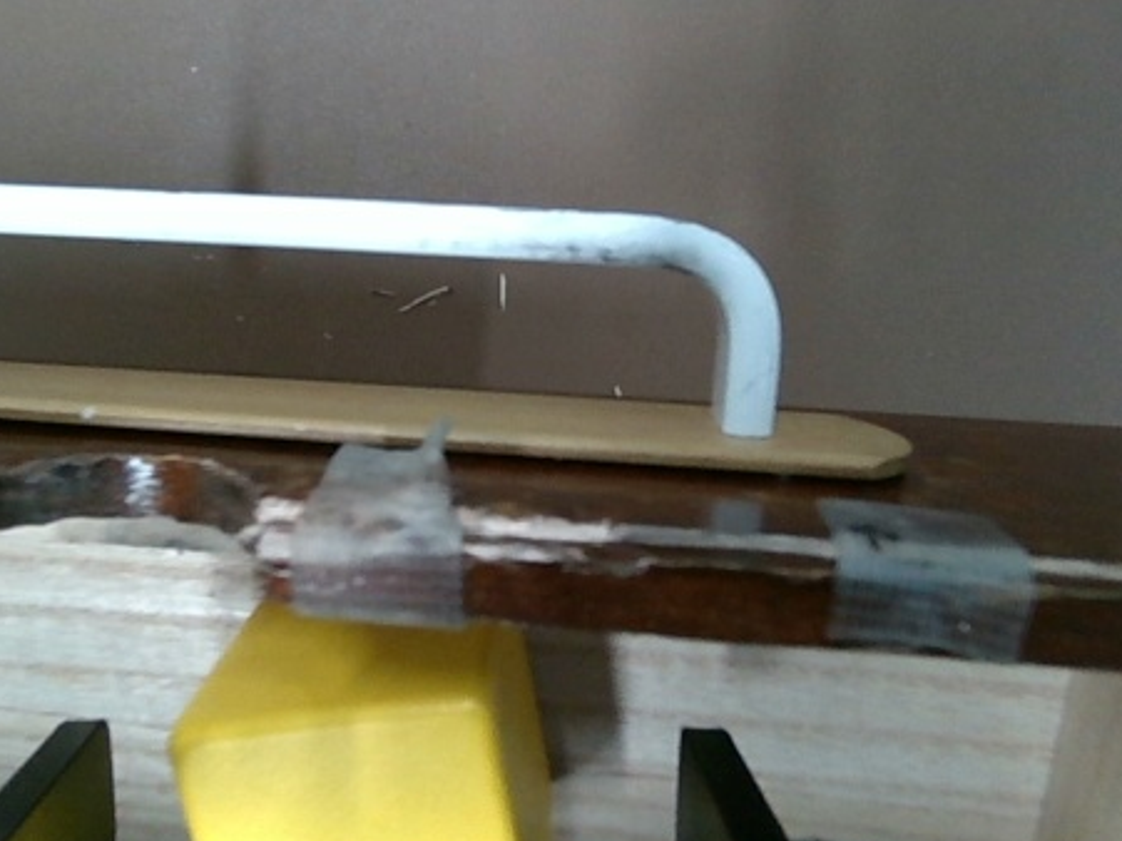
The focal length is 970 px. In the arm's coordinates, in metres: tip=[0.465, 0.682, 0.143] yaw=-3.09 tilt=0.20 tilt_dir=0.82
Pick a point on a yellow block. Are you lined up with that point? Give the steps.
Yellow block: pixel (359, 762)
Spot straight below the gripper: (405, 749)
Error right in the picture: about -0.001 m
Error up in the picture: about 0.012 m
Picture right, in the arm's axes = (cos(yaw), sin(yaw)) = (cos(-3.09), sin(-3.09)) = (-0.999, -0.052)
Picture up, in the arm's axes = (-sin(yaw), cos(yaw)) = (0.052, -0.999)
Move = error right * picture right + error up * picture up = -0.001 * (-0.999, -0.052) + 0.012 * (0.052, -0.999) = (0.002, -0.012) m
New position = tip + move = (0.465, 0.682) + (0.002, -0.012) = (0.467, 0.670) m
Length of the move = sqrt(0.002^2 + (-0.012)^2) = 0.012 m
Lined up (within 0.02 m)? 0.012 < 0.02, so yes
